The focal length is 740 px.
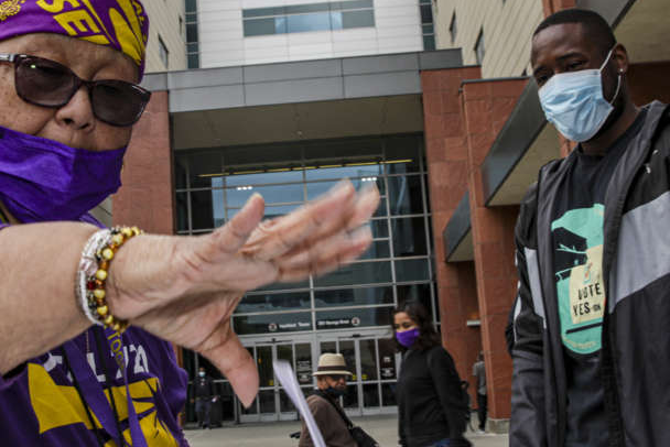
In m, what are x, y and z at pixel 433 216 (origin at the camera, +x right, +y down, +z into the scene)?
(2.64, -0.17, 19.81)

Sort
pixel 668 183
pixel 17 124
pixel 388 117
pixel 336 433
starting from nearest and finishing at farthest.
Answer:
pixel 17 124 → pixel 668 183 → pixel 336 433 → pixel 388 117

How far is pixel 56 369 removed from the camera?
114cm

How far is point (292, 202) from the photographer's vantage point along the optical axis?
2237 centimetres

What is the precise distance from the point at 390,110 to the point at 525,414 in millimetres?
20302

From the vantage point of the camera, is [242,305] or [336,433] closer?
[336,433]

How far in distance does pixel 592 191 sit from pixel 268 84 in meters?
19.1

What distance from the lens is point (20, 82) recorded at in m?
1.27

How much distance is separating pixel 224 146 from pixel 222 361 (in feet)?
76.9

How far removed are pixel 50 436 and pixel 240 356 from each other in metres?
0.35

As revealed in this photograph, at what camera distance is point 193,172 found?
78.6ft

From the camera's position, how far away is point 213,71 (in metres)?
20.9

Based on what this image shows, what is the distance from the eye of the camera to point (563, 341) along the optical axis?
2.12 meters

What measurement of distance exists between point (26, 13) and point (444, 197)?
18711mm

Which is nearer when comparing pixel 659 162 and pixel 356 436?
pixel 659 162

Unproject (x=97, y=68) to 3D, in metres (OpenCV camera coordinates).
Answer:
(-0.41, -0.27, 1.32)

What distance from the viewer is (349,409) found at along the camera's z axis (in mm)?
23339

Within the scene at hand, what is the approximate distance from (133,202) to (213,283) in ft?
63.9

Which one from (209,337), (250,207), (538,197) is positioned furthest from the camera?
(538,197)

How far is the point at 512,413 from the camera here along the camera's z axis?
7.53 ft

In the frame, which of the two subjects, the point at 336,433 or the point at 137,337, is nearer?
the point at 137,337

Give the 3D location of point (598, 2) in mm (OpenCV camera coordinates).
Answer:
(2445, -2034, 6932)

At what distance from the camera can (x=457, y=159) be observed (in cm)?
1990
